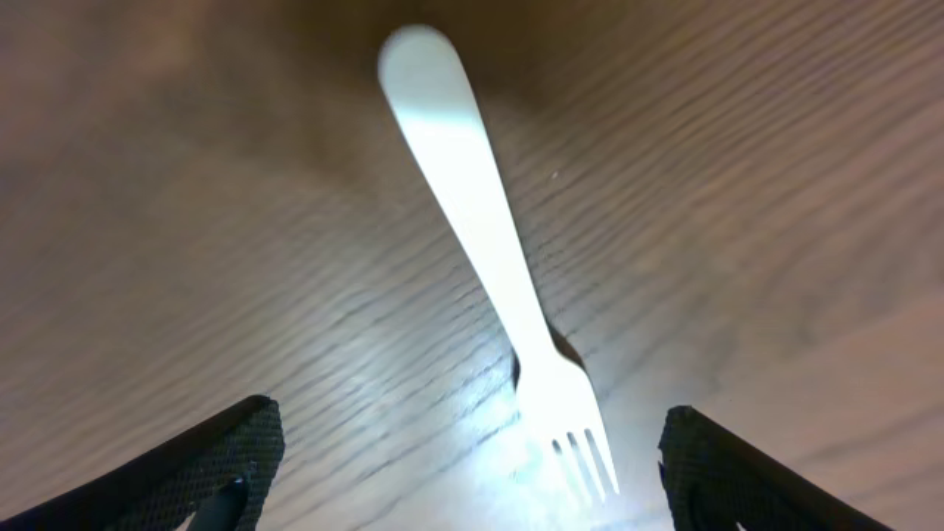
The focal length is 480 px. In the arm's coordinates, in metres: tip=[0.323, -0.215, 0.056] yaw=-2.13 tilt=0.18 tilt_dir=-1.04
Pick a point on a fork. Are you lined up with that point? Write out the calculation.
Fork: pixel (424, 81)
Going straight down, the gripper lands at: (452, 319)
Gap right in the image ≈ -0.008 m
Gap up in the image ≈ 0.072 m
Image right, in the arm's axes = (cos(yaw), sin(yaw)) = (cos(-2.13), sin(-2.13)) = (-0.531, -0.848)
Image up, in the arm's axes = (-sin(yaw), cos(yaw)) = (0.848, -0.531)
Move = gap right × image right + gap up × image up = -0.008 × (-0.531, -0.848) + 0.072 × (0.848, -0.531) = (0.065, -0.031) m
Target = tip + move = (0.323, -0.215) + (0.065, -0.031) = (0.388, -0.246) m
Distance to move = √(0.065² + (-0.031)²) = 0.072 m
Lined up (within 0.02 m)? 0.072 ≥ 0.02, so no
